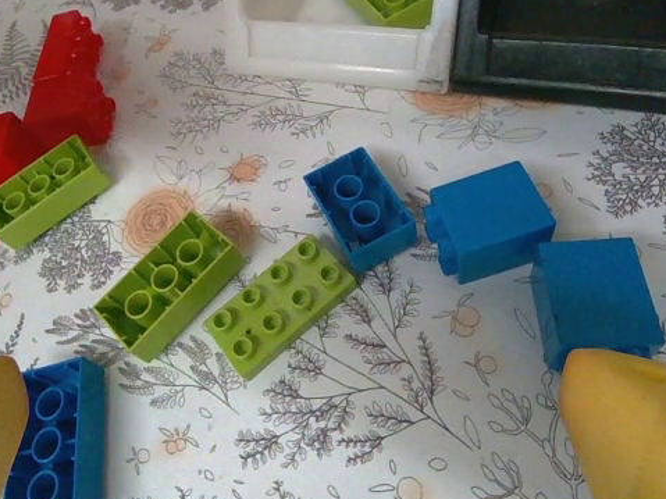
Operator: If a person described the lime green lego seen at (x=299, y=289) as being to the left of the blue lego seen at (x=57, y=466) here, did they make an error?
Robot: Yes
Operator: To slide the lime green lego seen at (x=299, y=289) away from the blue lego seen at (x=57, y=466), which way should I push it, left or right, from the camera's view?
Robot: Right
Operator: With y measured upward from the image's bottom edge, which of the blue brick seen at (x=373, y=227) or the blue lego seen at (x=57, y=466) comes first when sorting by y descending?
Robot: The blue brick
